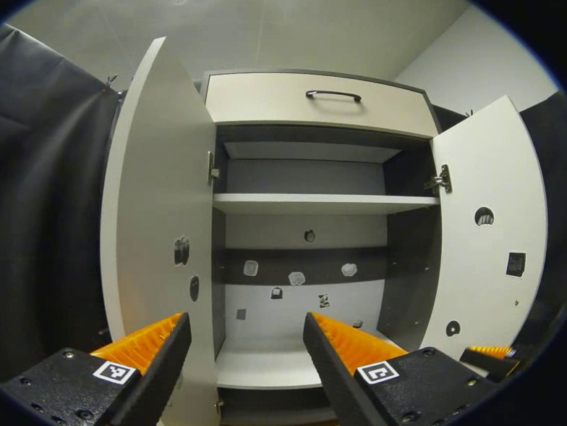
How far would I have to move to get from pixel (231, 189) to the shoe cabinet seen at (321, 98) in a straight line? (Unit: cm) Answer in JSON. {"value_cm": 39.4}
does pixel (101, 193) exceed 30cm in distance from the camera
Answer in JSON. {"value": true}
What's the as-the-crow-flies distance from pixel (388, 263) to pixel (362, 215)? (Unit: cm) Answer in JSON. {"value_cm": 18.7}
